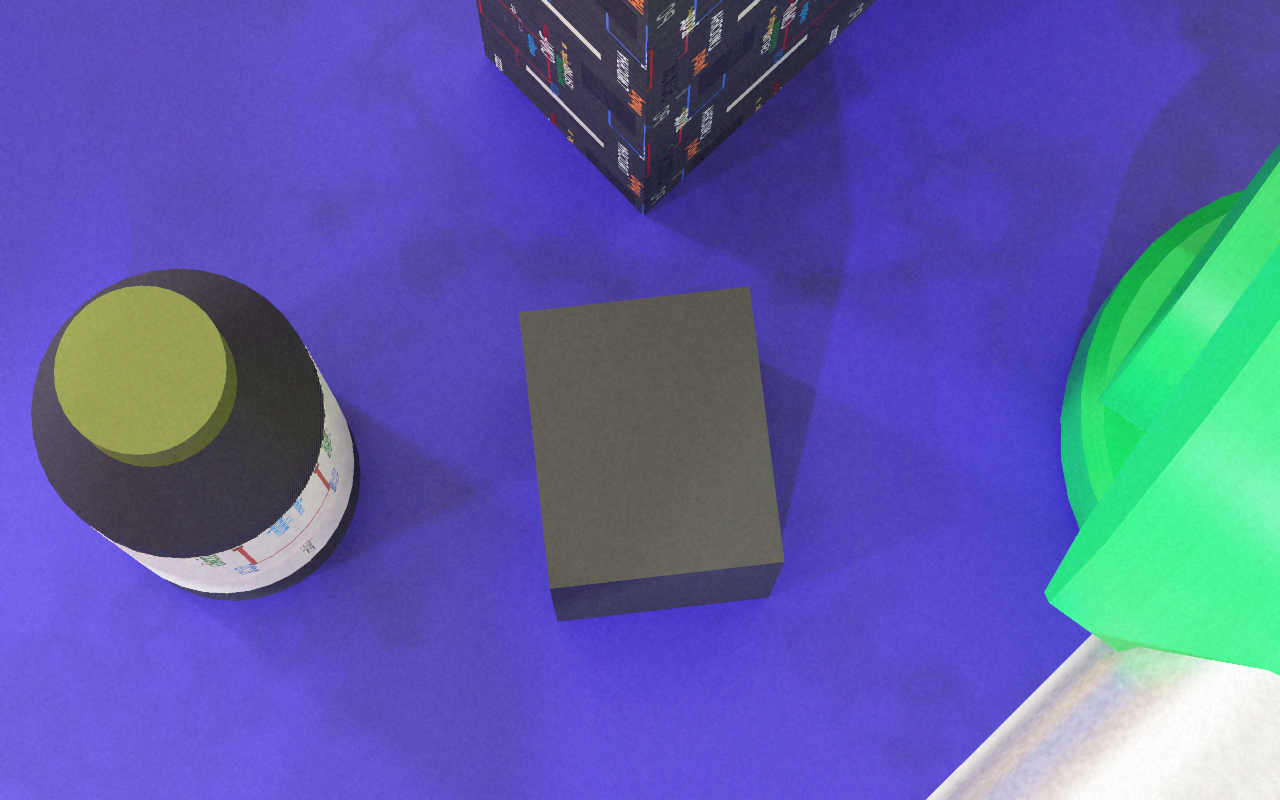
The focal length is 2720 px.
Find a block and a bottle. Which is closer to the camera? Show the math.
Block: at (652, 453), depth ≈ 53.1 cm
Bottle: at (196, 434), depth ≈ 47.2 cm
Compare the depths: 47.2 < 53.1
Answer: bottle
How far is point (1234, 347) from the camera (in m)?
0.258
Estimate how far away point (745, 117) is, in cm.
60.2
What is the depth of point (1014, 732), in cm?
26.5
